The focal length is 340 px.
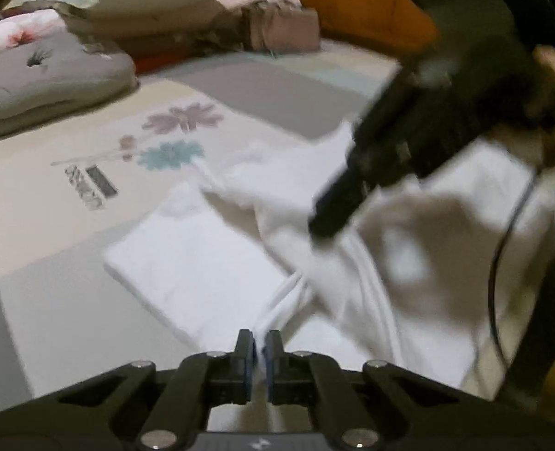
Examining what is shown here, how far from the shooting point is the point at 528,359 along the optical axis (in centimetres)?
17.7

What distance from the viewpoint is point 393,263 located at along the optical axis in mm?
234

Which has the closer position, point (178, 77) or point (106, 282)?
point (106, 282)

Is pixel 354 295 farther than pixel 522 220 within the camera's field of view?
No

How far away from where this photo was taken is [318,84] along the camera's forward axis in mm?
597

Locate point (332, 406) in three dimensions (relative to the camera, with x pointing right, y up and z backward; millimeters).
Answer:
(13, -41, -69)

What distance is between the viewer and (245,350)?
11.1 centimetres

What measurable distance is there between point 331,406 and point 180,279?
0.15 m

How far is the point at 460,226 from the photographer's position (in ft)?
0.91

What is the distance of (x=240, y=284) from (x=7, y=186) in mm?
293

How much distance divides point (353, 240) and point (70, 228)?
21.4cm

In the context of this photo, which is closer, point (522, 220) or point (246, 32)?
point (522, 220)

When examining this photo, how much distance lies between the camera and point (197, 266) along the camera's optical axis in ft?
0.71

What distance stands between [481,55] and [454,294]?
0.522ft

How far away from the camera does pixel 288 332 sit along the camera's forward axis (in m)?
0.18

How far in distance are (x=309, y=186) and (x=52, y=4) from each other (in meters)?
0.78

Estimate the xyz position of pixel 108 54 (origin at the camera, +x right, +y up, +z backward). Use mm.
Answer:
(-299, 319, -513)

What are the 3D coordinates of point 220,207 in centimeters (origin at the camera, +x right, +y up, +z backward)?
(-4.3, 1.4, -26.2)

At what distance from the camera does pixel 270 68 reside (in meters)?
0.67

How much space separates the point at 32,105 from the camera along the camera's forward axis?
0.40 metres

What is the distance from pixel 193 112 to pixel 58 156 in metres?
0.19

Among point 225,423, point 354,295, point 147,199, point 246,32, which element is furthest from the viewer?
point 246,32

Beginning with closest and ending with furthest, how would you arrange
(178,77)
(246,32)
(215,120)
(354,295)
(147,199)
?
(354,295), (147,199), (215,120), (178,77), (246,32)
